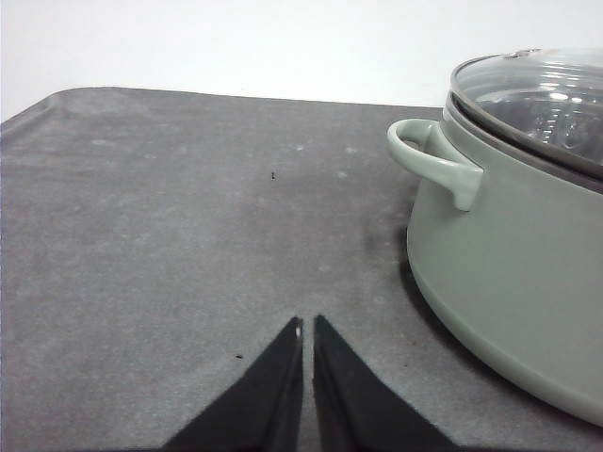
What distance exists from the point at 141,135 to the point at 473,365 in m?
0.47

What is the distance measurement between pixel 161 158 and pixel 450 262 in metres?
0.36

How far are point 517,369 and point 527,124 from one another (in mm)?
188

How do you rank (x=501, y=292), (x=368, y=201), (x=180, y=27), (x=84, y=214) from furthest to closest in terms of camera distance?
(x=180, y=27) > (x=368, y=201) > (x=84, y=214) > (x=501, y=292)

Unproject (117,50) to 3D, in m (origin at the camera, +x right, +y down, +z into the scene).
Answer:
(-0.309, -0.276, 0.677)

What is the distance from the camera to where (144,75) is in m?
0.70

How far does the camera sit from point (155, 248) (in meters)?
0.35

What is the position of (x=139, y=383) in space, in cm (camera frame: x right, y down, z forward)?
(-9.8, 8.9, 24.2)

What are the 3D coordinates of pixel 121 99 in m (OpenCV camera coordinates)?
(-0.297, -0.195, 0.663)

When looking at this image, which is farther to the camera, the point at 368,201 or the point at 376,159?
the point at 376,159

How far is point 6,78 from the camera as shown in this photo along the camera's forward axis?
696 millimetres

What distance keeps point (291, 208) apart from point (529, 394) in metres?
0.25

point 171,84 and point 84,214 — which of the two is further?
point 171,84

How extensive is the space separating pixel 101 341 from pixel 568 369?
0.854ft

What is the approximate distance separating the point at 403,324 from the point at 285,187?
8.37 inches

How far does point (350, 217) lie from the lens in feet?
1.34

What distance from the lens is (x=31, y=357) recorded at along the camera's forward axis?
9.92 inches

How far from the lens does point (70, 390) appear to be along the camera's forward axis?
0.773 ft

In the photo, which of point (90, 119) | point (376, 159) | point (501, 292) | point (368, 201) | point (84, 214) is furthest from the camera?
point (90, 119)

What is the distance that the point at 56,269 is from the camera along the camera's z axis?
0.32m

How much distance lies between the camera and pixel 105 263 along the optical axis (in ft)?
1.08

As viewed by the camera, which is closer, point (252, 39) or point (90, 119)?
point (90, 119)

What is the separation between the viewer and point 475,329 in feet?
0.79
